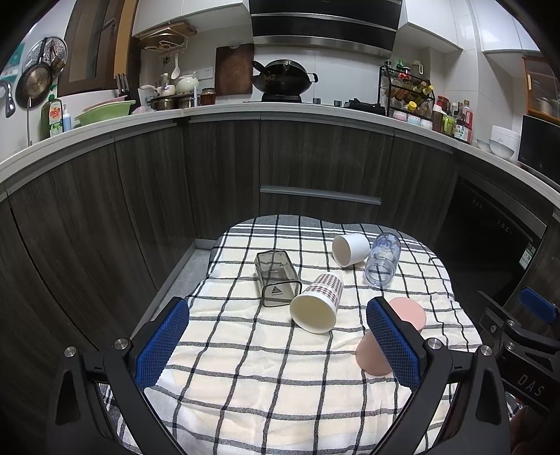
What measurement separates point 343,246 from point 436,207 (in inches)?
33.94

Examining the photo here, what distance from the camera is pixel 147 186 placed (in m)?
0.702

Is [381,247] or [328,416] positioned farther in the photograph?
[381,247]

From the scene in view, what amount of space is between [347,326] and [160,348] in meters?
0.316

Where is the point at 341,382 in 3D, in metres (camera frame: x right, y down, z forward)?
(0.087, 0.198, 0.238)

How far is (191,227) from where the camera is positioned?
1139 millimetres

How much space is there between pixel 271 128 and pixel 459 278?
43.79 inches

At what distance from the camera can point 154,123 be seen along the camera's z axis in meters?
0.649

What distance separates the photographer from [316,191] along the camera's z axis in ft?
3.189

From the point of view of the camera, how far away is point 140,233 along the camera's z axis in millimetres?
697

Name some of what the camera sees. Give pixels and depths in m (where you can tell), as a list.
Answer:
- clear glass (383, 259)
- wok (283, 79): 0.833 m
- plaid cup (316, 302): 0.291 m
- smoky square cup (276, 276): 0.344 m
- white cup (350, 248): 0.414 m
- small table (240, 274): 0.421 m

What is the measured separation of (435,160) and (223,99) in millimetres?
1340

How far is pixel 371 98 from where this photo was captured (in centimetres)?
112.3

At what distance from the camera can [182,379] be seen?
227mm

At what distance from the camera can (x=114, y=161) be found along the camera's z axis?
50.1 centimetres

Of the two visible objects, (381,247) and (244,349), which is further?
(381,247)

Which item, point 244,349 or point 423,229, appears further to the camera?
point 423,229

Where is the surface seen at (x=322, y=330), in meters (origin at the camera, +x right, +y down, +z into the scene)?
(0.068, 0.143, 0.304)
